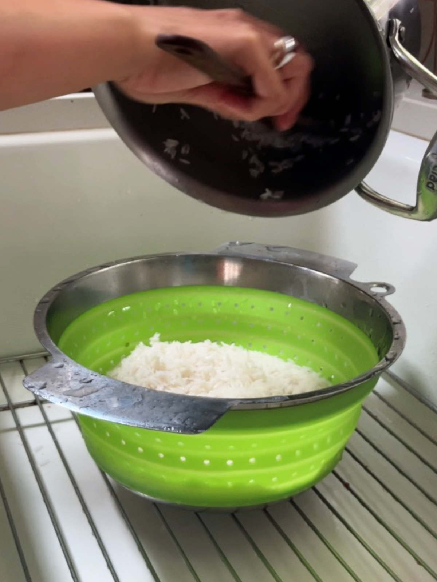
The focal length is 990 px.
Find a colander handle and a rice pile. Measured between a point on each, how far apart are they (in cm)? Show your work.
Colander handle: pixel (122, 399), depth ~ 54.7 cm
Rice pile: pixel (213, 370), depth ~ 73.1 cm
Gap in the image plane ~ 5.0 cm
Depth gap = 73.1 - 54.7 = 18.4 cm
Straight-line distance = sqrt(gap in the image plane**2 + depth gap**2) = sqrt(5.0**2 + 18.4**2) = 19.1 cm
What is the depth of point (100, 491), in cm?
65.9
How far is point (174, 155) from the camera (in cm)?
61.8
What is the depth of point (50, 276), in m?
0.828
